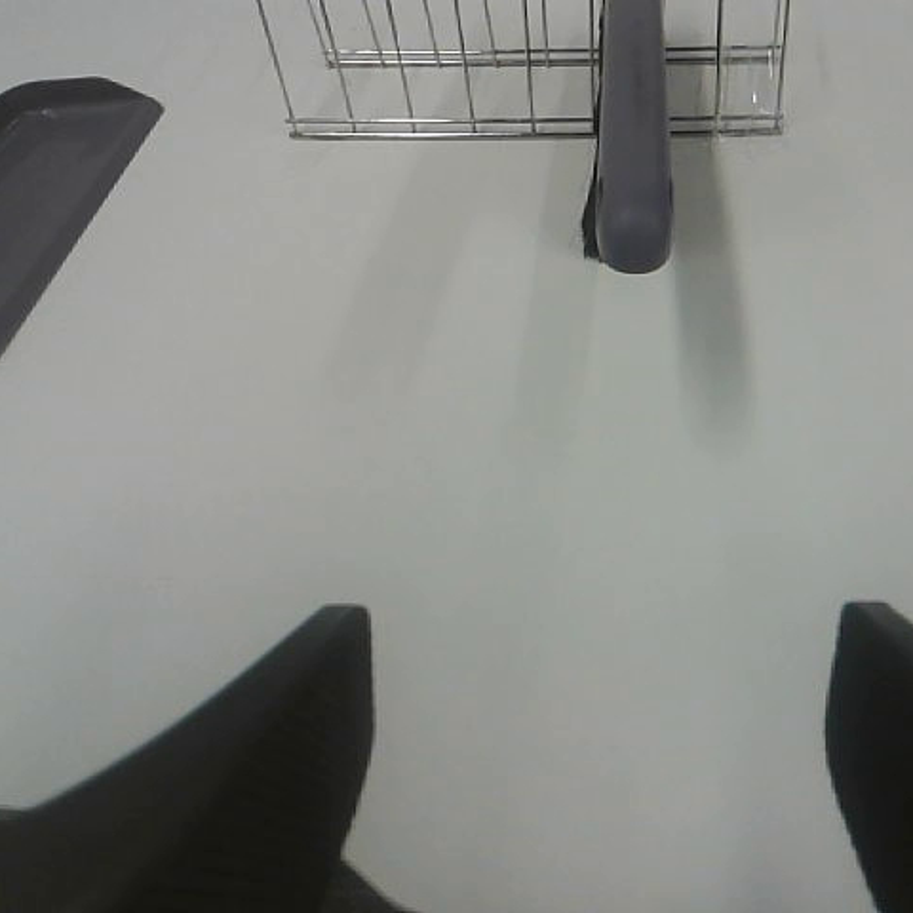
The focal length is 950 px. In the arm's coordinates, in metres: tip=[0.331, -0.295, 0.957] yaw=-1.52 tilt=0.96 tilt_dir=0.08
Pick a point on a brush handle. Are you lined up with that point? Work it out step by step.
Brush handle: at (632, 134)
Going straight down, the gripper lands: below the image
Error right in the image ≈ 0.012 m
Error up in the image ≈ 0.250 m
Image right, in the arm's axes = (cos(yaw), sin(yaw)) = (cos(-1.52), sin(-1.52)) = (0.051, -0.999)
Image up, in the arm's axes = (-sin(yaw), cos(yaw)) = (0.999, 0.051)
Move = error right · image right + error up · image up = 0.012 · (0.051, -0.999) + 0.250 · (0.999, 0.051) = (0.250, 0.001) m
Target = tip + move = (0.331, -0.295) + (0.250, 0.001) = (0.581, -0.294) m
Distance to move = √(0.250² + 0.001²) = 0.250 m
Lined up (within 0.02 m)? 0.250 ≥ 0.02, so no
